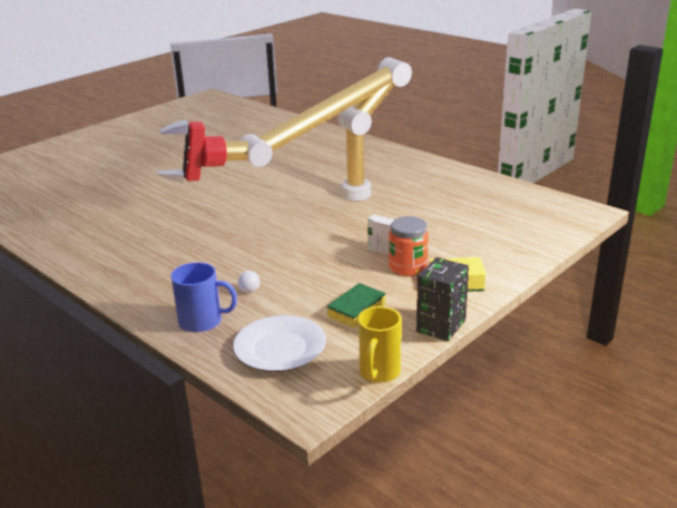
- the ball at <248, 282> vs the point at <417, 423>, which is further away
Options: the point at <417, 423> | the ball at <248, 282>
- the point at <417, 423>
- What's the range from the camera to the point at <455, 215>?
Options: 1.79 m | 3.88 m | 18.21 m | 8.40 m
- 1.79 m
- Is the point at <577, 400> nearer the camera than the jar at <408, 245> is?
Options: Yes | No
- No
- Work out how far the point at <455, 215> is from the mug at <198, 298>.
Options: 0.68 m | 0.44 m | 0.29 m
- 0.68 m
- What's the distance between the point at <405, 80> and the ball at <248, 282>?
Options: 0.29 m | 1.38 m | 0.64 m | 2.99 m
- 0.64 m
